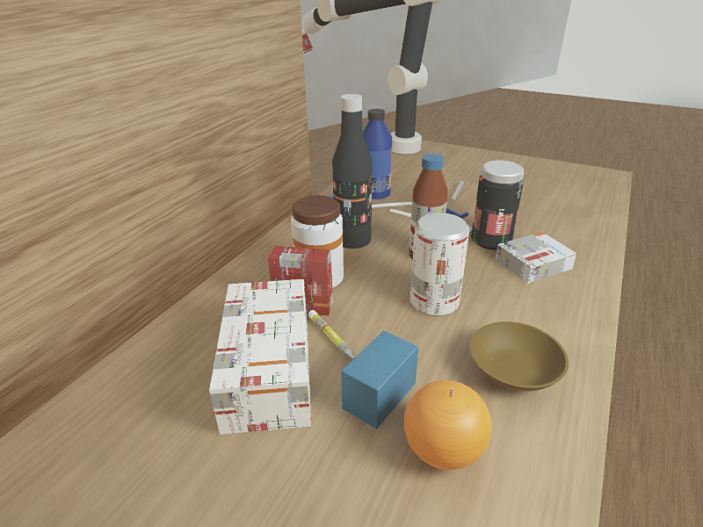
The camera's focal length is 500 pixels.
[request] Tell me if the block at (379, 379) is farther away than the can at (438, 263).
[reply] No
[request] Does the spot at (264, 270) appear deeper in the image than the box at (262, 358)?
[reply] Yes
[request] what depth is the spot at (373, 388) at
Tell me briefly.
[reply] Looks like 47.4 centimetres.
